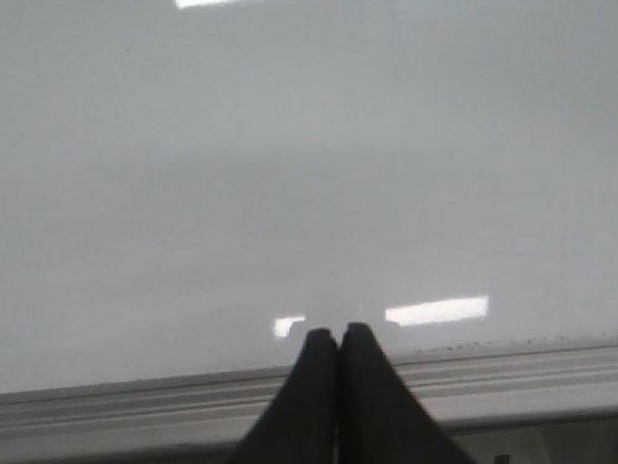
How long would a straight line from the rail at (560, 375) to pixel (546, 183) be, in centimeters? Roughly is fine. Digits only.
6

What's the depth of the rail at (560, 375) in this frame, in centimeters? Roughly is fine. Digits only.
18

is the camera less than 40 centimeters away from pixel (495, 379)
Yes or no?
Yes

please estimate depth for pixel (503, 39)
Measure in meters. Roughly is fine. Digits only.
0.18

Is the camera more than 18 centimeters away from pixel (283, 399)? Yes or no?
No

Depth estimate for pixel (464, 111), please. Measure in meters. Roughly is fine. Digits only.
0.18

